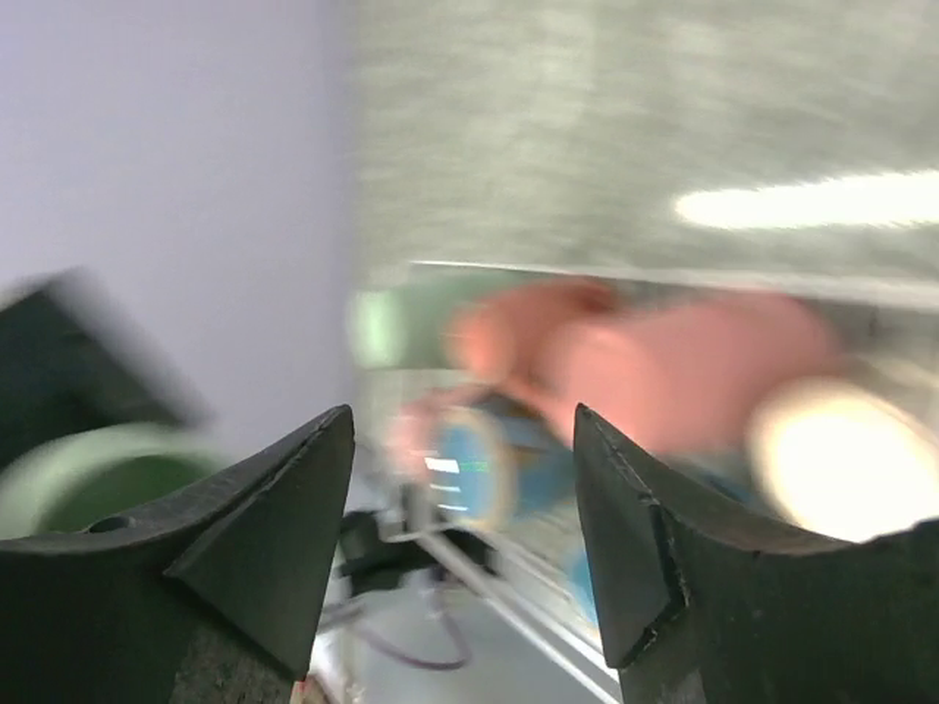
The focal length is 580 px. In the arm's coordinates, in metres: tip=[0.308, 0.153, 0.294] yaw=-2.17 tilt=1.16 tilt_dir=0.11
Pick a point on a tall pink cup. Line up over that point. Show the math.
Tall pink cup: at (680, 374)
Going straight down, the gripper lands at: (917, 354)
Error right in the picture ≈ -0.024 m
Error up in the picture ≈ -0.001 m
Picture right, in the arm's axes = (cos(yaw), sin(yaw)) = (cos(-2.17), sin(-2.17)) = (-0.564, -0.826)
Picture up, in the arm's axes = (-sin(yaw), cos(yaw)) = (0.826, -0.564)
Move = error right · picture right + error up · picture up = -0.024 · (-0.564, -0.826) + (-0.001) · (0.826, -0.564) = (0.013, 0.020) m
Goal = tip + move = (0.308, 0.153) + (0.013, 0.020) = (0.321, 0.173) m
Distance to move = √(0.013² + 0.020²) = 0.024 m
Already lined up (within 0.02 m)? 0.024 ≥ 0.02, so no
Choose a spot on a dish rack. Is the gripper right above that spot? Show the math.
Dish rack: at (878, 314)
Going straight down, the gripper lands at: (917, 354)
Error right in the picture ≈ -0.020 m
Error up in the picture ≈ 0.020 m
Picture right, in the arm's axes = (cos(yaw), sin(yaw)) = (cos(-2.17), sin(-2.17)) = (-0.564, -0.826)
Picture up, in the arm's axes = (-sin(yaw), cos(yaw)) = (0.826, -0.564)
Move = error right · picture right + error up · picture up = -0.020 · (-0.564, -0.826) + 0.020 · (0.826, -0.564) = (0.028, 0.005) m
Goal = tip + move = (0.308, 0.153) + (0.028, 0.005) = (0.336, 0.158) m
Distance to move = √(0.028² + 0.005²) = 0.028 m
Lined up (within 0.02 m)? 0.028 ≥ 0.02, so no
